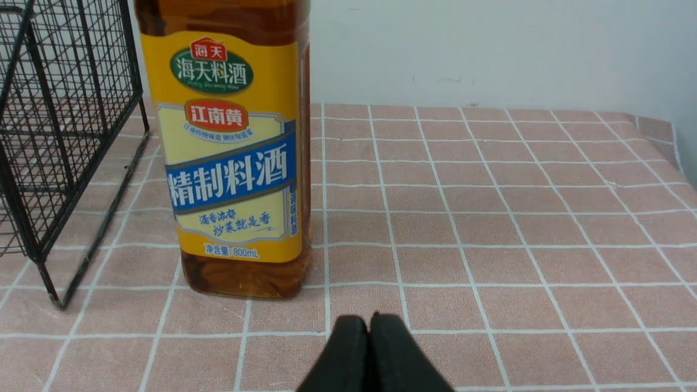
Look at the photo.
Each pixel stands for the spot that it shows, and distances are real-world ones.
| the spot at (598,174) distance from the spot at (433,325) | 27 centimeters |
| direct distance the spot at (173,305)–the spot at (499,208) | 28 centimeters |
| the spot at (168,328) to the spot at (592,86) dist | 52 centimeters |
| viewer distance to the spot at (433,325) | 36 centimeters |
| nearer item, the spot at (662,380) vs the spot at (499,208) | the spot at (662,380) |
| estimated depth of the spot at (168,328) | 35 centimeters |
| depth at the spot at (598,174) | 53 centimeters |
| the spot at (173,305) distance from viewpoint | 37 centimeters |
